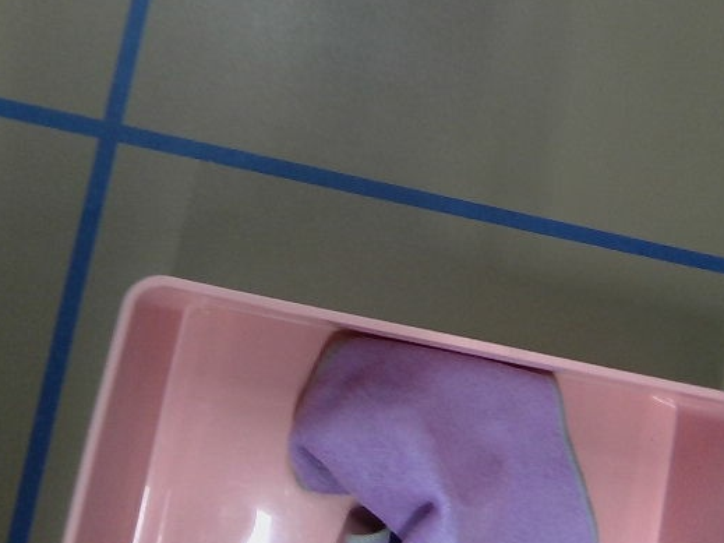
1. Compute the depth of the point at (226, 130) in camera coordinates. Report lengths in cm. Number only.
36.9
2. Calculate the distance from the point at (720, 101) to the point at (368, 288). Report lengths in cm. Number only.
26.2
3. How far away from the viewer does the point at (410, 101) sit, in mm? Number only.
383
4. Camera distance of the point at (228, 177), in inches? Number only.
14.5
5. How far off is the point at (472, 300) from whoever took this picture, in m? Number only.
0.386
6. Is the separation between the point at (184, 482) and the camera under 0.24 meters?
No
